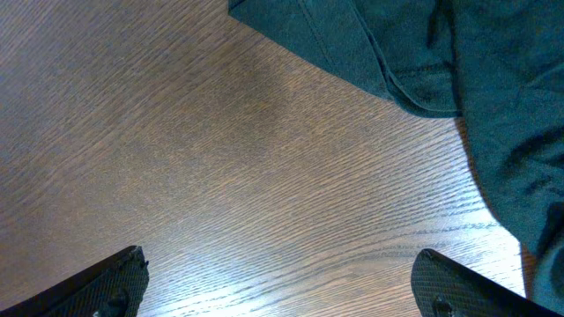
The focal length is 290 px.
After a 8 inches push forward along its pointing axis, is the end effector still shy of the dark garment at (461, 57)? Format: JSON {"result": false}
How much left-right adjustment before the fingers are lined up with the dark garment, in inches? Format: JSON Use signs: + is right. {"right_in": 3.7}
